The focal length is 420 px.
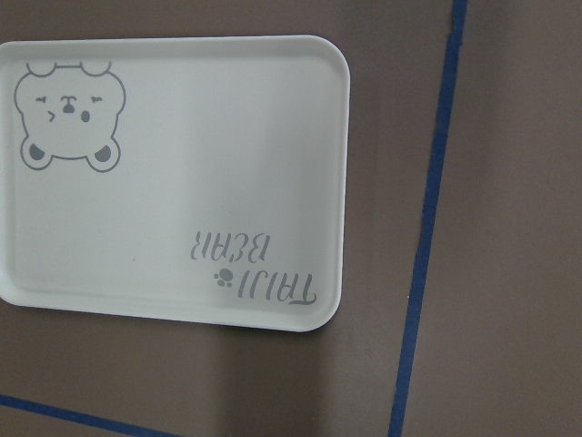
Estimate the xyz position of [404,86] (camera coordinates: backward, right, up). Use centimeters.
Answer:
(-31.4, 8.4, 9.8)

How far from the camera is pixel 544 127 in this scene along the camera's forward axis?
302 millimetres

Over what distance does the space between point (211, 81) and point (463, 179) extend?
20.9 centimetres

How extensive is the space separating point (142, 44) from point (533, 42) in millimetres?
296

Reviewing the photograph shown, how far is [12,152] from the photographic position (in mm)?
364

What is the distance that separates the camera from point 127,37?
34.4 cm

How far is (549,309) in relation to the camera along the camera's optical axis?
12.22 inches

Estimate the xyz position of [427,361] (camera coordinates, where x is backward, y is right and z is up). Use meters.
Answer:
(-0.327, 0.105, -0.112)

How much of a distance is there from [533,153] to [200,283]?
0.27m

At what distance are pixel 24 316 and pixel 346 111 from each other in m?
0.34

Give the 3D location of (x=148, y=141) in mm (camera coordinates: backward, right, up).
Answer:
(-347, -118, 62)

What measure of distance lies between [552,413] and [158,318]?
1.037 feet

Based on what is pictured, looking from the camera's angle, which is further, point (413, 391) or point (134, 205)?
point (134, 205)

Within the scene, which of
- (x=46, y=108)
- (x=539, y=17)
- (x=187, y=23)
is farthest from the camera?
(x=46, y=108)

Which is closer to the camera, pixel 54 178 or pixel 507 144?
pixel 507 144

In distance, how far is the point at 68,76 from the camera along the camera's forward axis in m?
0.35

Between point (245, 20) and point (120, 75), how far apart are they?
0.11m

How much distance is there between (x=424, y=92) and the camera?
0.31 metres

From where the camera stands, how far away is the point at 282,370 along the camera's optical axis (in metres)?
0.34

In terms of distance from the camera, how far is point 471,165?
0.31 meters

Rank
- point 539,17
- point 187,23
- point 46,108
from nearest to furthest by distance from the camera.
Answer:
1. point 539,17
2. point 187,23
3. point 46,108

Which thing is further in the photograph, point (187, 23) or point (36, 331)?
point (36, 331)

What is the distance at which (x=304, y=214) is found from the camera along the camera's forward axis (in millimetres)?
332
